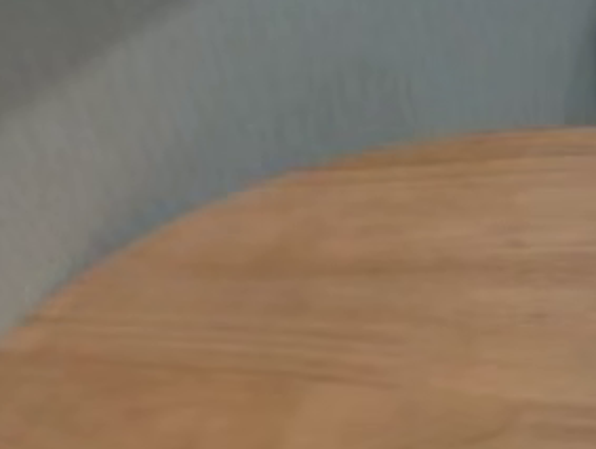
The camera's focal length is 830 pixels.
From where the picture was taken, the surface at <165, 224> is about 639 millimeters away.
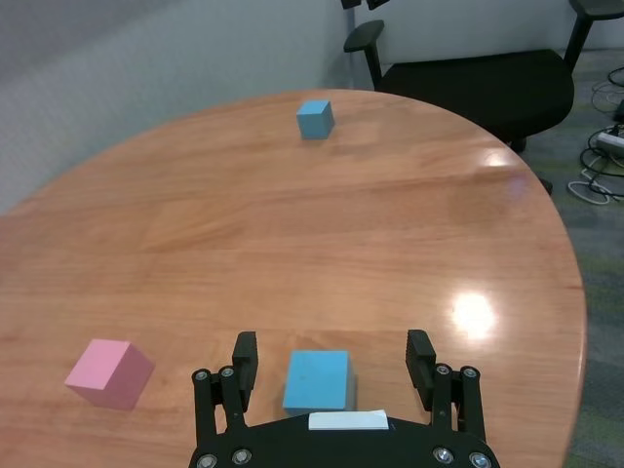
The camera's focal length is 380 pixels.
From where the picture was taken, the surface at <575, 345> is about 199 millimeters away.
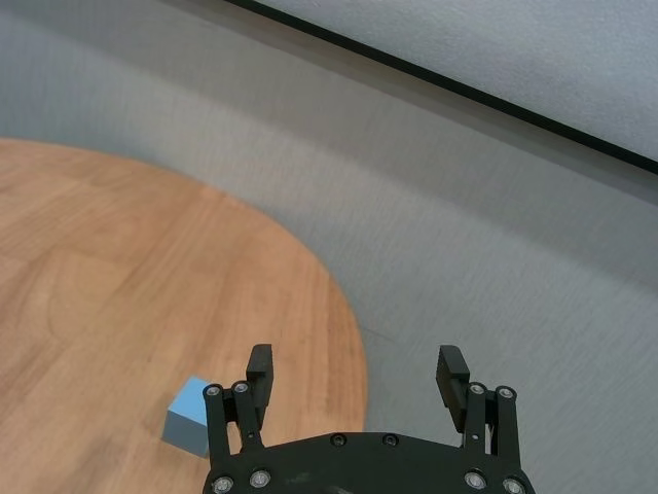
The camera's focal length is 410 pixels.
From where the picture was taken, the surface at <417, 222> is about 538 millimeters away.
